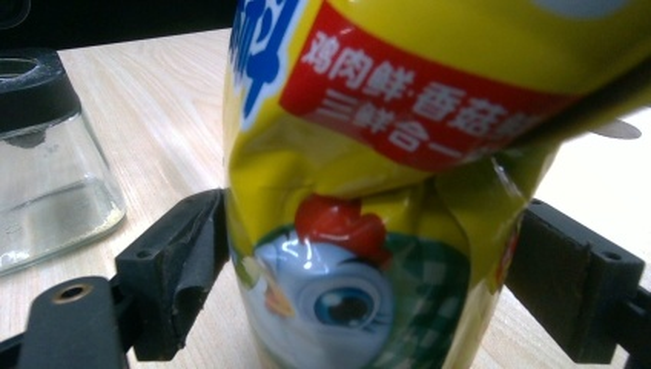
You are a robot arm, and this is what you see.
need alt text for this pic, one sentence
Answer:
A gripper's jaws sit on either side of a yellow packet with a cartoon chicken on it, above a light wood-grain table.
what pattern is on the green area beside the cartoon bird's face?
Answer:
a checkered pattern
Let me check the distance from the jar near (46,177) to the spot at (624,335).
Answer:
20.0 cm
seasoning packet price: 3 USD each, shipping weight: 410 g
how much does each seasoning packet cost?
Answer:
Each seasoning packet costs 3 USD.
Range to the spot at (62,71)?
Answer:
14.4 cm
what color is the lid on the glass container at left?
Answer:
The lid is black.
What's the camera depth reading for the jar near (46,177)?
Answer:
14.7 cm
